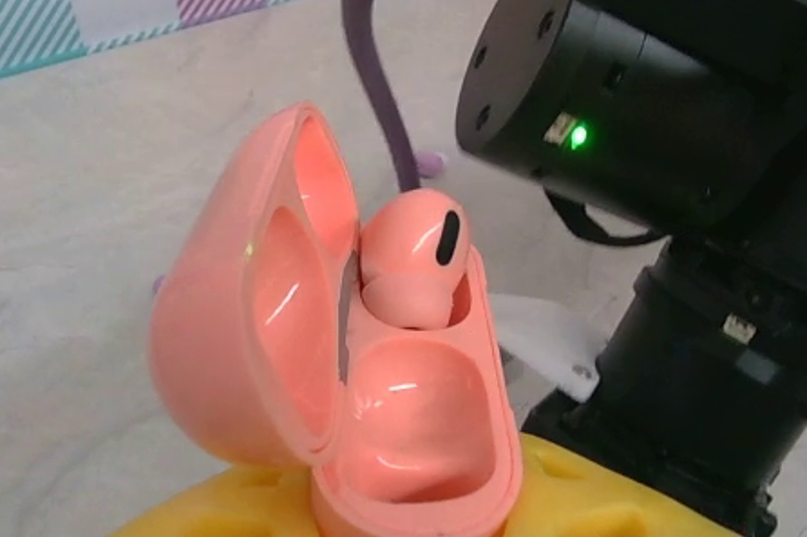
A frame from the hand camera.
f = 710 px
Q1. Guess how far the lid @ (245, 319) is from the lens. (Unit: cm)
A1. 5.9

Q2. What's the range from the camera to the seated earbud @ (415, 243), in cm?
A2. 9.2

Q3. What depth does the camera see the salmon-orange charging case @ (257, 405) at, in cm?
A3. 5.9

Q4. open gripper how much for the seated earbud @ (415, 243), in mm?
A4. 14

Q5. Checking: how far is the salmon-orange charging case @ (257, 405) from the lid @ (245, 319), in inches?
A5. 0.3

